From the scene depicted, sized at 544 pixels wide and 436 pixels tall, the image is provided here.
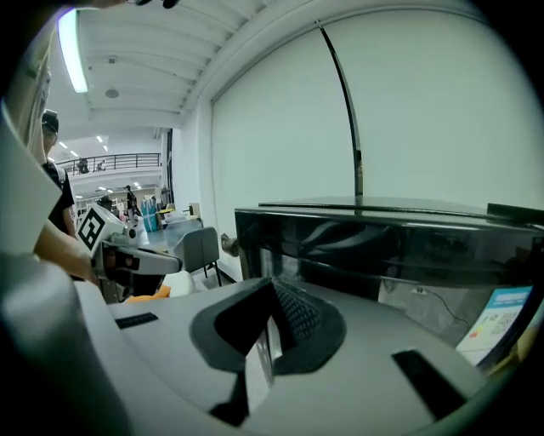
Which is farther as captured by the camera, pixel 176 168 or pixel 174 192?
pixel 174 192

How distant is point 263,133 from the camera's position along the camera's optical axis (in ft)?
3.294

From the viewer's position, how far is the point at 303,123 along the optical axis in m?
0.769

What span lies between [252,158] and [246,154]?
4.21 inches

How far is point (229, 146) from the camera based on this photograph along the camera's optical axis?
1.355 metres

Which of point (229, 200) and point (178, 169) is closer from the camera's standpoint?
point (229, 200)

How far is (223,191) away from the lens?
5.097ft

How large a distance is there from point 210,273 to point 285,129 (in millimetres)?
1894

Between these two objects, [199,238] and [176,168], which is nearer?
[199,238]

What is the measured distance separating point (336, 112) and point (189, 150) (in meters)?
2.142

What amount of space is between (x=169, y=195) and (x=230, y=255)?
5558mm

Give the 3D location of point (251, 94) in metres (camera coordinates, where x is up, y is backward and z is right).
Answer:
(1.216, -1.026, -0.215)

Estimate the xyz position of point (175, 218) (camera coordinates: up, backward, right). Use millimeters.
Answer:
(-66, -1572, -1373)

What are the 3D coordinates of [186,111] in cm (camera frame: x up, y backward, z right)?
(192.7, -175.2, -160.7)

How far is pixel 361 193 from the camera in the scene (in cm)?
65.9

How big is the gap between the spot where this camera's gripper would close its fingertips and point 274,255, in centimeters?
2.8

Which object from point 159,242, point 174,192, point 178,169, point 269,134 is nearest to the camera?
point 269,134

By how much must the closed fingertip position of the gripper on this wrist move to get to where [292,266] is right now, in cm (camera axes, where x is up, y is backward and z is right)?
(0.0, -1.5, 2.7)

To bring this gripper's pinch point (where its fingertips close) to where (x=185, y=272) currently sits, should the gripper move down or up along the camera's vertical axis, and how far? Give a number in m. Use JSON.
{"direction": "down", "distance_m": 0.455}

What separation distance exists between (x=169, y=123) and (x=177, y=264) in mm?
3254

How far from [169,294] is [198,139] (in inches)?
72.98

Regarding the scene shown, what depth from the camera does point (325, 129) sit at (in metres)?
0.685

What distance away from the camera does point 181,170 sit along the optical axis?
2.165 metres

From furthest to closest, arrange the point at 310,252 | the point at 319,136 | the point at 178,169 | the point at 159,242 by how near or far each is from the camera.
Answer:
the point at 178,169 → the point at 159,242 → the point at 319,136 → the point at 310,252

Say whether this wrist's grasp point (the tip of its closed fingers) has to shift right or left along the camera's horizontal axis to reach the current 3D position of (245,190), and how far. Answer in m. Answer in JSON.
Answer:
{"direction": "left", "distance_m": 0.265}

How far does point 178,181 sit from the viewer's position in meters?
2.411

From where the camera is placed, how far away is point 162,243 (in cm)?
199.3
